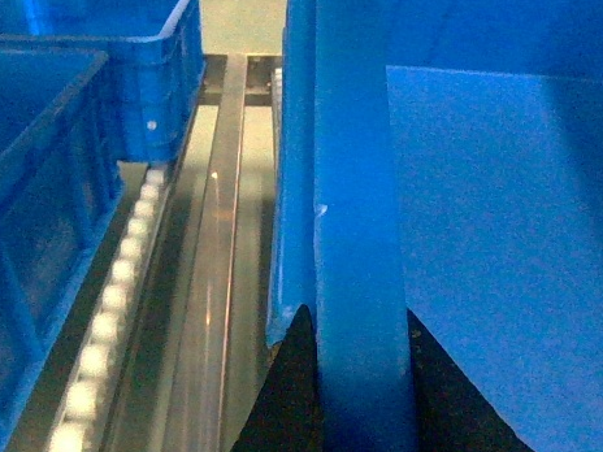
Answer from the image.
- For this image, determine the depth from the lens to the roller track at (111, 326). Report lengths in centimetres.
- That's 44.2 centimetres.
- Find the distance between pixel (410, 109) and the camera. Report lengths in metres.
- Depth: 0.310 metres.
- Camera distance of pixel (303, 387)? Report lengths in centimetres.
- 7.7 centimetres, roughly.
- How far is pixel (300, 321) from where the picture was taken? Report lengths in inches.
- That's 3.4 inches.
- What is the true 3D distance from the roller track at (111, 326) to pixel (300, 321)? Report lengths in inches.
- My estimate is 15.5 inches.
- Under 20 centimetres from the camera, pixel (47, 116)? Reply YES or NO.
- NO
